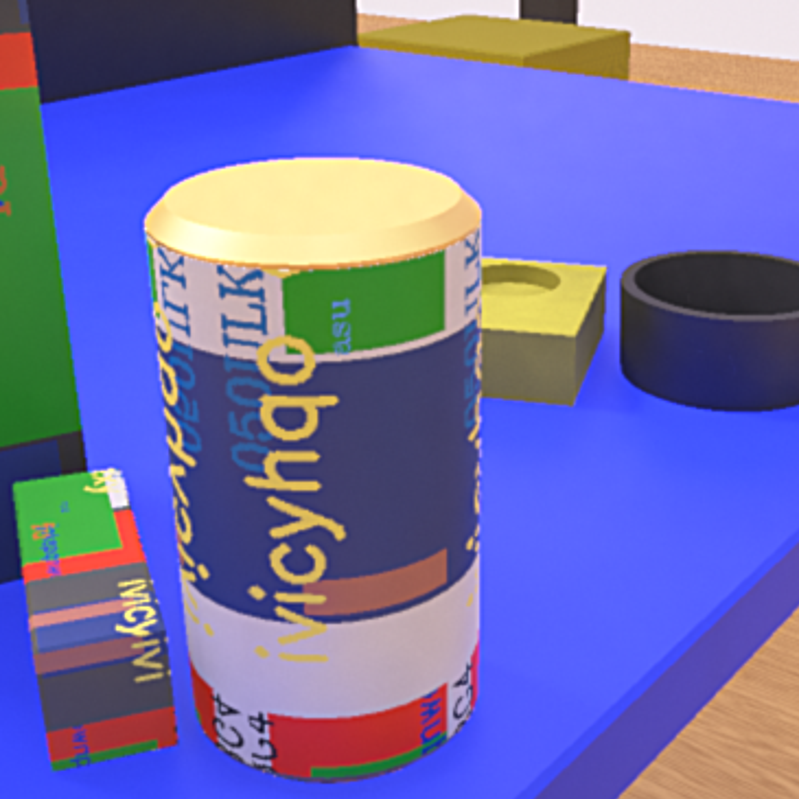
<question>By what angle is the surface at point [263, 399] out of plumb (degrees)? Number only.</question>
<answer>0</answer>
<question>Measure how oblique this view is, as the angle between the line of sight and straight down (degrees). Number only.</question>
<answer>66</answer>
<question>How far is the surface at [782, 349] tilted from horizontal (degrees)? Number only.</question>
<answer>87</answer>
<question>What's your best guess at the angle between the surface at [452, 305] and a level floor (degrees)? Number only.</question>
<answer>90</answer>
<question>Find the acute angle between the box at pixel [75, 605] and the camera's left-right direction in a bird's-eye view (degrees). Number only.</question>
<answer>72</answer>
